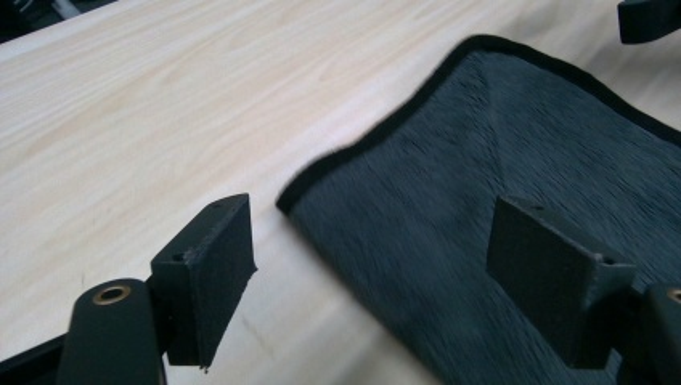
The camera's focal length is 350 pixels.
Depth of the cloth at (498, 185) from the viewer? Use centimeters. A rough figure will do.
17 centimeters
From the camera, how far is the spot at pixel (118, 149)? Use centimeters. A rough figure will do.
19 centimeters
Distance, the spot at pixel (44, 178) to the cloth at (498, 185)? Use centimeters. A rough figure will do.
23 centimeters
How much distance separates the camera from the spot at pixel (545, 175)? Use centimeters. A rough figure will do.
17 centimeters
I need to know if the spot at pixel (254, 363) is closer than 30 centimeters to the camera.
yes
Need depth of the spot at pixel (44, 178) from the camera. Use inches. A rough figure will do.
7 inches
